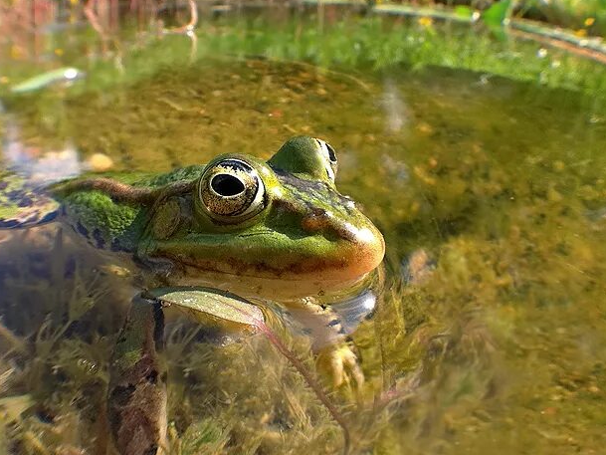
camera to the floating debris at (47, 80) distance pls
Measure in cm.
45.1 centimetres

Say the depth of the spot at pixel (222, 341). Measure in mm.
221 millimetres

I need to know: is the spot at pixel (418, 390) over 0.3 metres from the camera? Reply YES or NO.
NO

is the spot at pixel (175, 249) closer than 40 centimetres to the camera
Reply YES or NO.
YES

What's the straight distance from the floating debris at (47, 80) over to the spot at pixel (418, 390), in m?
0.329 metres

